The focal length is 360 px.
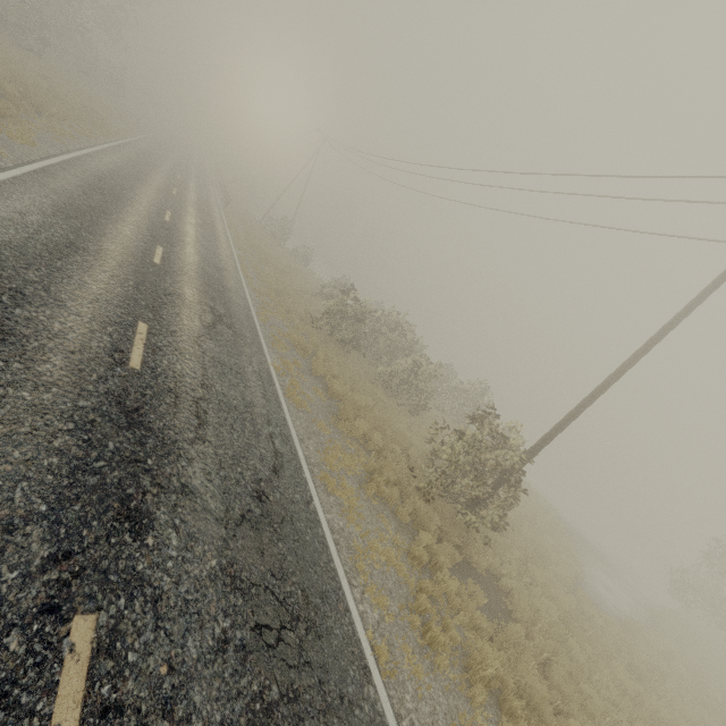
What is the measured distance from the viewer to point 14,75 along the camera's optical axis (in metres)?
16.9

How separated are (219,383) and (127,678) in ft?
17.8

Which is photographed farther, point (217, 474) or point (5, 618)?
point (217, 474)

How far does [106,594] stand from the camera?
11.2 ft

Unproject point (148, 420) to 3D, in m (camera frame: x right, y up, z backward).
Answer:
(-3.29, -0.88, -5.56)

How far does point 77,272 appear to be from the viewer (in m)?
7.51

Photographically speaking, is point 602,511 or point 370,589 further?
point 602,511

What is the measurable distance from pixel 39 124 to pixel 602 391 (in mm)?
23084

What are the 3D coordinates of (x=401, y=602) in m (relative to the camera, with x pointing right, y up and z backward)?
(0.70, -4.41, -6.68)

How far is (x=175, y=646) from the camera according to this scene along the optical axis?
349 centimetres

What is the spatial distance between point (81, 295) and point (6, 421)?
3.73 metres

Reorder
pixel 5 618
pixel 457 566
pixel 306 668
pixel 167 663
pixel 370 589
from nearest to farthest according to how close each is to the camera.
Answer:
pixel 5 618, pixel 167 663, pixel 306 668, pixel 370 589, pixel 457 566

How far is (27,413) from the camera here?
14.2 ft

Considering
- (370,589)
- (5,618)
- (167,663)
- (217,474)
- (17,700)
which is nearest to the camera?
(17,700)

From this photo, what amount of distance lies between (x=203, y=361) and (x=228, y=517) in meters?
4.09

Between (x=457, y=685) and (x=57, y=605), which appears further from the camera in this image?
(x=457, y=685)

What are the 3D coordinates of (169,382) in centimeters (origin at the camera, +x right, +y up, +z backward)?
(-355, -36, -667)

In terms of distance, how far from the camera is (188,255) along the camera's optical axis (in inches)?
534

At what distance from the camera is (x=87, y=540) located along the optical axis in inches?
145

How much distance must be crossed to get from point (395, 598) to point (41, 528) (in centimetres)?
558
